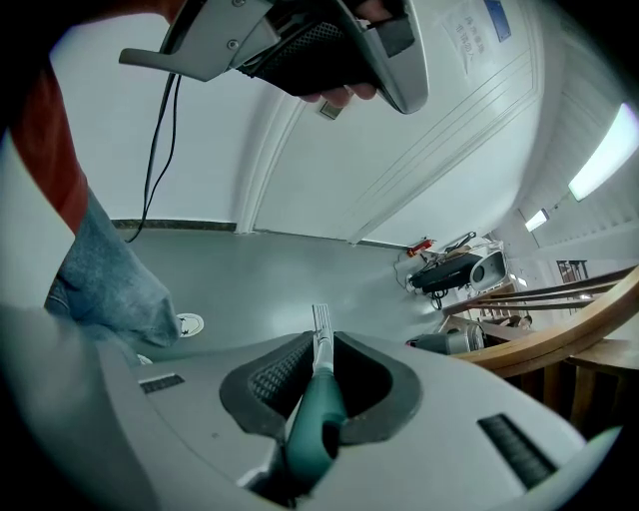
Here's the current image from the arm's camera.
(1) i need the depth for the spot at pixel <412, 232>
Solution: 2.02 m or so.
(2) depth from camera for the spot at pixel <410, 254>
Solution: Depth: 2.68 m.
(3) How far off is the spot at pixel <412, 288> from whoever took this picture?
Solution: About 2.07 m from the camera.
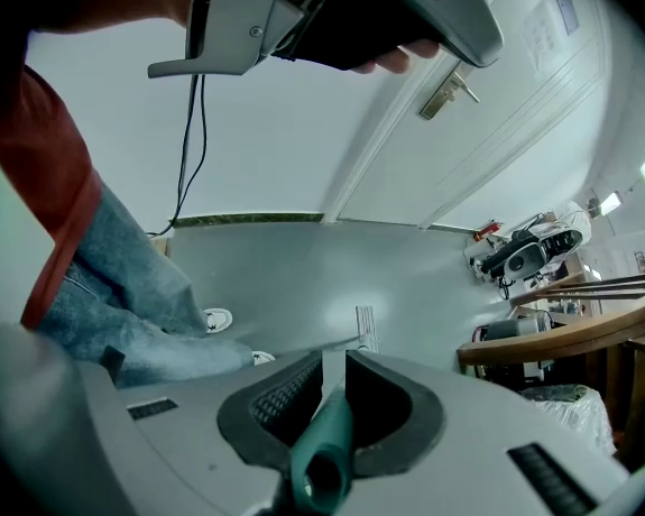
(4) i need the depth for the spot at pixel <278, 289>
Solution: 1.05 m or so.
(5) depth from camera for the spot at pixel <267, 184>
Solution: Depth: 0.92 m.
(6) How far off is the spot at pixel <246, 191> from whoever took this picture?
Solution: About 0.92 m from the camera.
